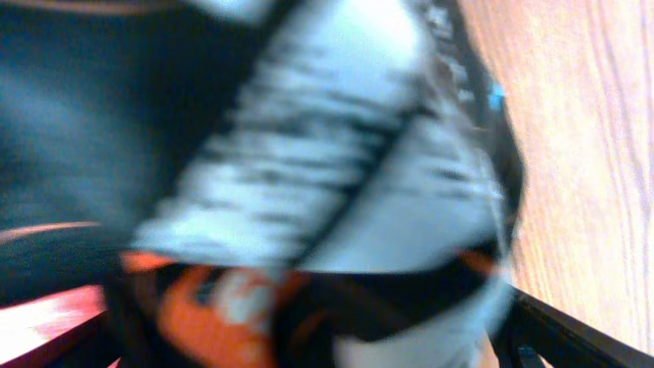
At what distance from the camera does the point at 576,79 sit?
0.30m

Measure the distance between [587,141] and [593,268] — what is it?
134mm

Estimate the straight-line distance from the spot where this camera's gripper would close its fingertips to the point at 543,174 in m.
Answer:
0.28

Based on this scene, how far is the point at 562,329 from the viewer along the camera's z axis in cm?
7.0

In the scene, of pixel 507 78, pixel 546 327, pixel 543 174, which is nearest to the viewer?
pixel 546 327

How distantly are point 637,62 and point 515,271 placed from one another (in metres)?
0.25

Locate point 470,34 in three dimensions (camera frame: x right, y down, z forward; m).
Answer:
(0.107, -0.115, 0.252)

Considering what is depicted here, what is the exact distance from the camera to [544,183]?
0.982 ft

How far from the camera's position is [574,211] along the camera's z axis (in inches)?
12.58

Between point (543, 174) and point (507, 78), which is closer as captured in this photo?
point (507, 78)

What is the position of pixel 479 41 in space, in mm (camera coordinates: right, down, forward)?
(116, -111, 255)

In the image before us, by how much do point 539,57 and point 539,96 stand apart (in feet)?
0.11

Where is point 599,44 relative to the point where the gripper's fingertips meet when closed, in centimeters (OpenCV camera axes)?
(25.1, -16.4, 21.0)

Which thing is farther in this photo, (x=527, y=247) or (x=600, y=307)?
(x=600, y=307)

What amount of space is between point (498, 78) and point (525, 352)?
0.24 m

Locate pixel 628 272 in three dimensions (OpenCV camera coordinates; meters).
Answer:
(0.333, 0.098, 0.366)

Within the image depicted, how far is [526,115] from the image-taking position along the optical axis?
28.2 cm

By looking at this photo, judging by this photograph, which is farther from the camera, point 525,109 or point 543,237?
point 543,237

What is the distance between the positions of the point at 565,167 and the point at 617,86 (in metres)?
0.10

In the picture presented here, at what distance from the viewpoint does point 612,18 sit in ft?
1.01

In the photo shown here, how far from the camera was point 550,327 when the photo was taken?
7.2 cm

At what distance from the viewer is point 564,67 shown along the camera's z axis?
0.960 ft

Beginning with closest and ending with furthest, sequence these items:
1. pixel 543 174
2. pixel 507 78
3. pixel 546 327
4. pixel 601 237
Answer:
pixel 546 327
pixel 507 78
pixel 543 174
pixel 601 237

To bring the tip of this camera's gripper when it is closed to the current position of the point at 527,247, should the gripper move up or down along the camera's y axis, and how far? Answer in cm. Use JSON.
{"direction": "down", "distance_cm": 2.4}

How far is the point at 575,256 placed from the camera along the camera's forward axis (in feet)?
1.08

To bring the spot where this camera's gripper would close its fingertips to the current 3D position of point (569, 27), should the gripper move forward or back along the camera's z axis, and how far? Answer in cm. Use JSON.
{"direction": "forward", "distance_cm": 19.4}
